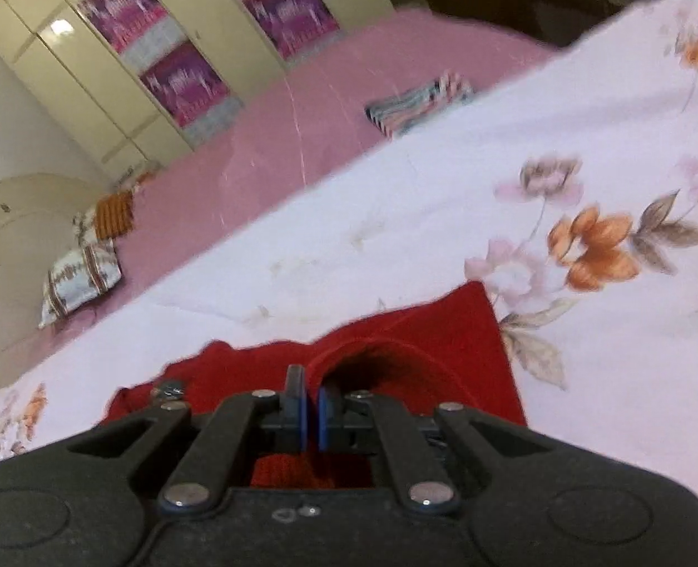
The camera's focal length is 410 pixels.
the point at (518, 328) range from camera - 192 millimeters
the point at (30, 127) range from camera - 1715 millimeters
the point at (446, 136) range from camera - 320 millimeters
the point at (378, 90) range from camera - 1019 millimeters
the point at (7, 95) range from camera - 1579 millimeters
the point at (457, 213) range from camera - 260 millimeters
